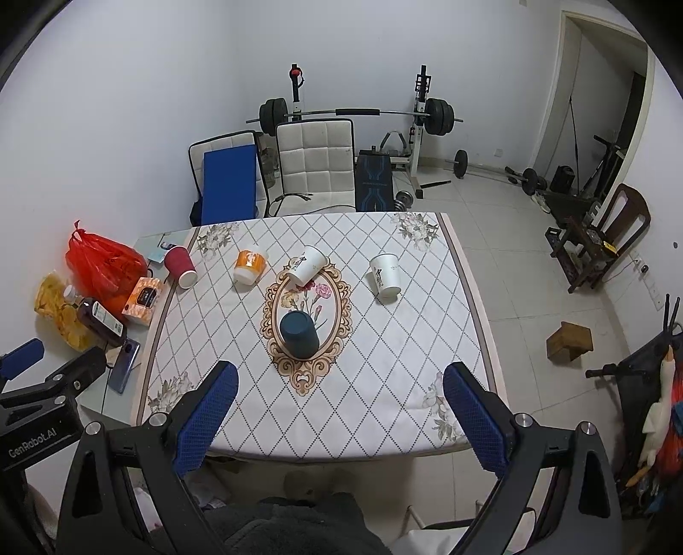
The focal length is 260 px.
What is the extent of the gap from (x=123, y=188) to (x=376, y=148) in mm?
2077

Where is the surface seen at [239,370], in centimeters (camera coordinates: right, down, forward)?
(-21.4, 17.3, 51.9)

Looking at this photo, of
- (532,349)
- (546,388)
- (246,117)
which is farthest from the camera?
(246,117)

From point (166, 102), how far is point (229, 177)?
1.757ft

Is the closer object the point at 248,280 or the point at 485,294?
the point at 248,280

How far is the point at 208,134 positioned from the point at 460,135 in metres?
2.164

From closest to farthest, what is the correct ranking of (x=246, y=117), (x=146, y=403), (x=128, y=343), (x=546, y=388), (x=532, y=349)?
1. (x=146, y=403)
2. (x=128, y=343)
3. (x=546, y=388)
4. (x=532, y=349)
5. (x=246, y=117)

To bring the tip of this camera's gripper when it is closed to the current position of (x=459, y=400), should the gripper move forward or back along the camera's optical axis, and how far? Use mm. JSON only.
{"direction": "back", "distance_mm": 32}

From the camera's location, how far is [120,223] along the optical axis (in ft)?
2.276

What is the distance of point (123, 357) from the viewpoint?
20.36 inches

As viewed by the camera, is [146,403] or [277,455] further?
[146,403]

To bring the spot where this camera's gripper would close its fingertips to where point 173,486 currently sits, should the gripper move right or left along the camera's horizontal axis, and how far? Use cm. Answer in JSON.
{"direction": "left", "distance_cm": 4.6}

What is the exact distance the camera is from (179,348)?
0.549m

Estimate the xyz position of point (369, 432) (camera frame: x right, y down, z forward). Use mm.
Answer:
(56, 266, 440)

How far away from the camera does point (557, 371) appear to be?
3.617 feet

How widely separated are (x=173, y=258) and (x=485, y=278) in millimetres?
1661

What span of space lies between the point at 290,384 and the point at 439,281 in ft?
1.423

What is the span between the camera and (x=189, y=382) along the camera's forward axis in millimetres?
500

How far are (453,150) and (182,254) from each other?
8.289ft

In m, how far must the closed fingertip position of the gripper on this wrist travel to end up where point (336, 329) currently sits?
0.446

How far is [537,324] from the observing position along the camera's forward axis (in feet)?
4.239

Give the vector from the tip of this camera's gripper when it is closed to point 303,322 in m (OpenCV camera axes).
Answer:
(-0.065, 0.021, 0.343)

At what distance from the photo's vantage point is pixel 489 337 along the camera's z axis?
539 mm

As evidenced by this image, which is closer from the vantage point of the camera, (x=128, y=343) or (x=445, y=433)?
(x=445, y=433)

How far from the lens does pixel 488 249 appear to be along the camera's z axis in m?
1.664

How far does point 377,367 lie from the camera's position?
1.699 ft

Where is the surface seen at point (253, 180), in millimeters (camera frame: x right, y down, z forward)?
(-408, -522, 1136)
